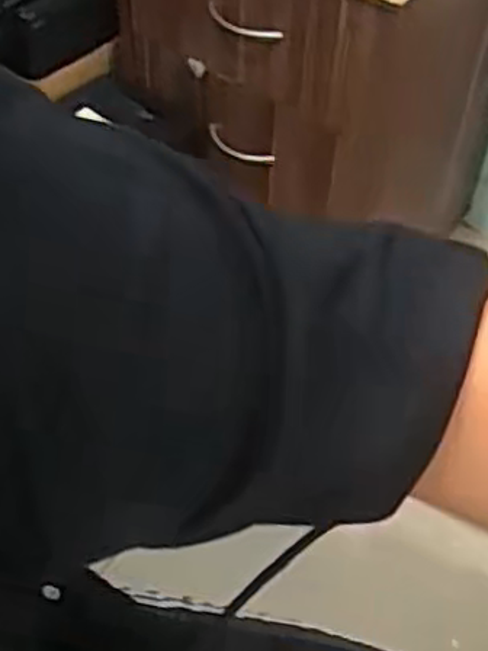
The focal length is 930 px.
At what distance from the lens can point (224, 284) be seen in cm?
28.2

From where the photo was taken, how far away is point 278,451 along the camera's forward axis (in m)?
0.284

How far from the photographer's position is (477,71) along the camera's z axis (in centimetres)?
136.6

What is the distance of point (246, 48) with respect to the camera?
1.132m

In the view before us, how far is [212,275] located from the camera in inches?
10.95

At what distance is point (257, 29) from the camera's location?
1099 millimetres

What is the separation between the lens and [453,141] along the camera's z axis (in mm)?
1487
